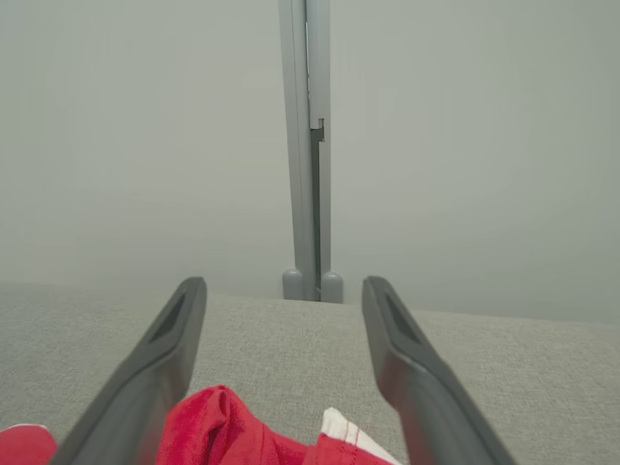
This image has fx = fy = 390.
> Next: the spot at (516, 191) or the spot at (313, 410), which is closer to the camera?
the spot at (313, 410)
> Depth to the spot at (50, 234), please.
31.4 in
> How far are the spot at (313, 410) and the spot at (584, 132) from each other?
21.4 in
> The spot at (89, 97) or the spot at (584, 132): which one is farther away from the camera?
the spot at (89, 97)
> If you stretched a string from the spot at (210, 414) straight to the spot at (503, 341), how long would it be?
10.1 in
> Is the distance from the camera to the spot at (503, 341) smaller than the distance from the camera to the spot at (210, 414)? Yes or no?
no
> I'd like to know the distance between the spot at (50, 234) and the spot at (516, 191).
35.1 in
